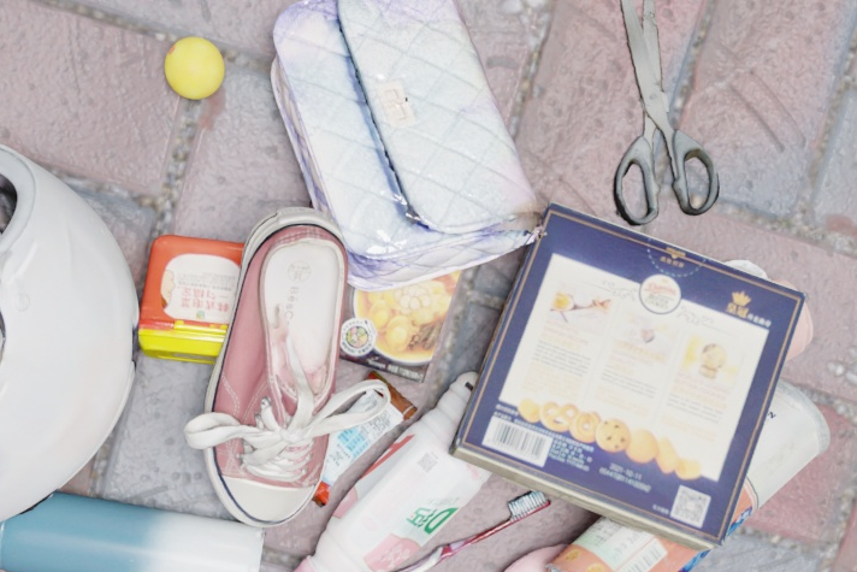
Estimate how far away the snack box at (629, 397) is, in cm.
72.7
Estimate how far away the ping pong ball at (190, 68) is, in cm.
74.7
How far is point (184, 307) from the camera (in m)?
0.712
